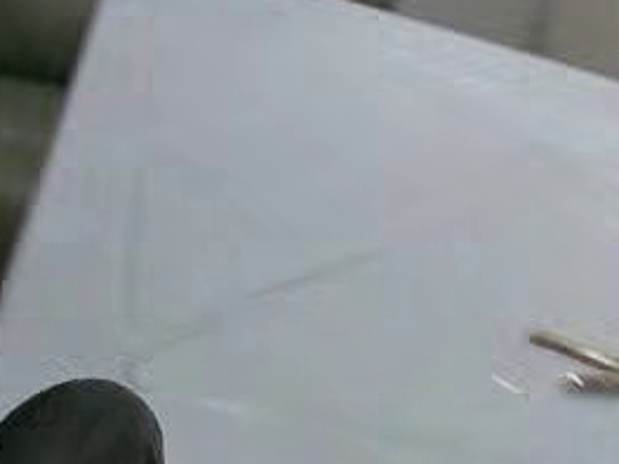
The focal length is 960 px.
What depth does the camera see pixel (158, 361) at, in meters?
0.242m, roughly.
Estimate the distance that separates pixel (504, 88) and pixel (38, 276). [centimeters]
That's roughly 54.2cm.
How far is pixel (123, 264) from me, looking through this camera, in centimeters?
Maybe 28.5cm.
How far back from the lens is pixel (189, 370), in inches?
I'd say 9.5in.
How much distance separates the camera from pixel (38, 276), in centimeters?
Its depth is about 26.6cm.
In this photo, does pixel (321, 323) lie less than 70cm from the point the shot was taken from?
yep
